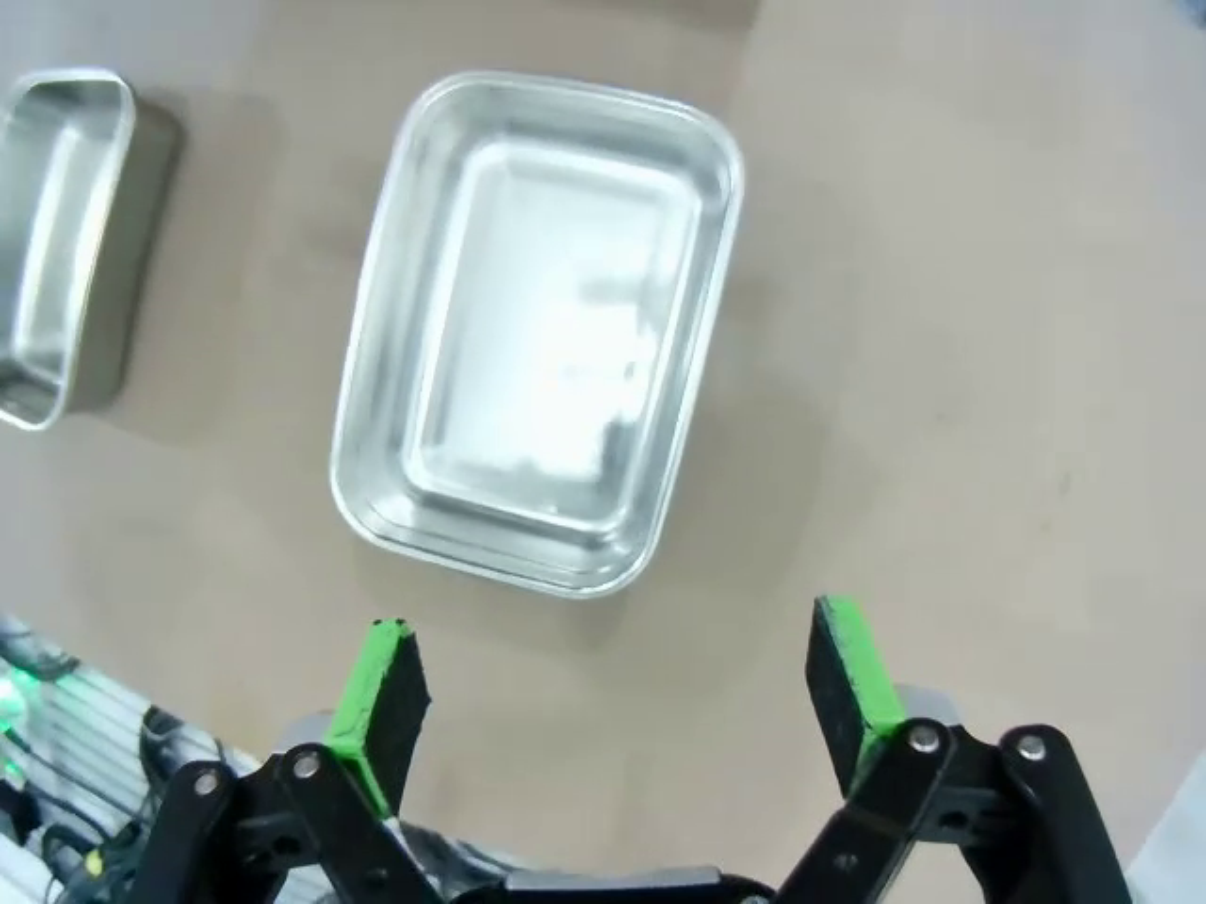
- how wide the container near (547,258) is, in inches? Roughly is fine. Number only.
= 5
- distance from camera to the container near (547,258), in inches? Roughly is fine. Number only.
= 11
